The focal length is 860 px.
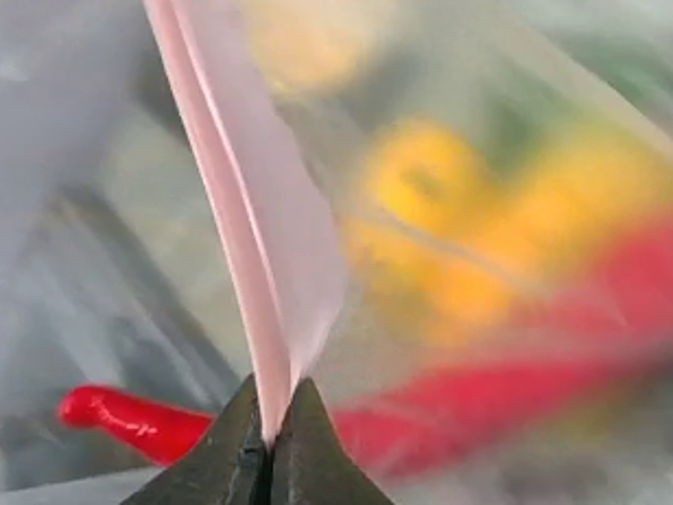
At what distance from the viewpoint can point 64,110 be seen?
70.7cm

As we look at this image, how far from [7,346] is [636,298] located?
60.8 centimetres

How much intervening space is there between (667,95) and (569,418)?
0.16 meters

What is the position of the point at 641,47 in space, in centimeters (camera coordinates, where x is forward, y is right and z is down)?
(42.7, 14.9, -10.0)

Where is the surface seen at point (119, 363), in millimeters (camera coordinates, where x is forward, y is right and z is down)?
(674, -173, 89)

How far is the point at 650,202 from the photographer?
1.312 feet

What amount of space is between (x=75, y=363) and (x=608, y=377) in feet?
1.53

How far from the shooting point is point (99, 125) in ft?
2.41

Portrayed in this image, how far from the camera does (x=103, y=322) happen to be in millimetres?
694

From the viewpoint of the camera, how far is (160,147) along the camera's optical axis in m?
0.68

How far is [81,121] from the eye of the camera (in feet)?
2.37

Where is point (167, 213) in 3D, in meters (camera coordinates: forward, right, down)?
(0.666, -0.132, -0.030)

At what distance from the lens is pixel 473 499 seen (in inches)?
17.95

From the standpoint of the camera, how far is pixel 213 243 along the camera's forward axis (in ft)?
2.05

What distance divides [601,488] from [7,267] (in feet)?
1.88

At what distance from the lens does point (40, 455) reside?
489mm
